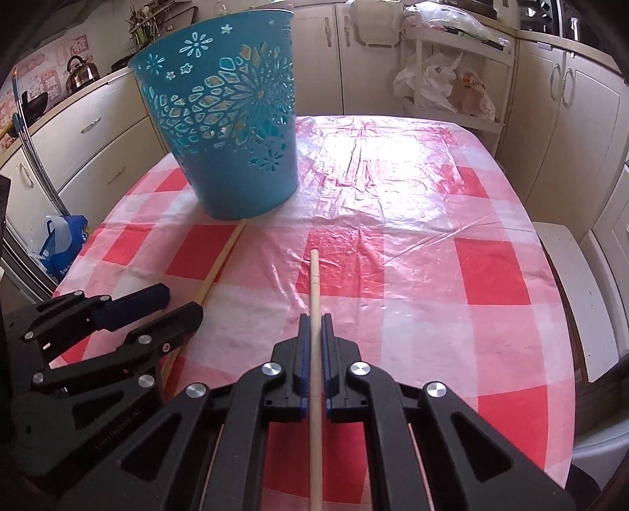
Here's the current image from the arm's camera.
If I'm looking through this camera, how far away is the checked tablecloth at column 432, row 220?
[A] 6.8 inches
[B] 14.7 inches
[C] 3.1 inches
A
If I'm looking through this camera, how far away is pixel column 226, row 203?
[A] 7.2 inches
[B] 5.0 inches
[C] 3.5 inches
A
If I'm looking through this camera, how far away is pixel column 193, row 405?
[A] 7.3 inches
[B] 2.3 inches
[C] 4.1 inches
B
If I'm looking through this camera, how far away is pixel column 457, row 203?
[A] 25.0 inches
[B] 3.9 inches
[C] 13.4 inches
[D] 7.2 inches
D
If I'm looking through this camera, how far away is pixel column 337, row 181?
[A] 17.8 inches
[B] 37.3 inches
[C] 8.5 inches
C
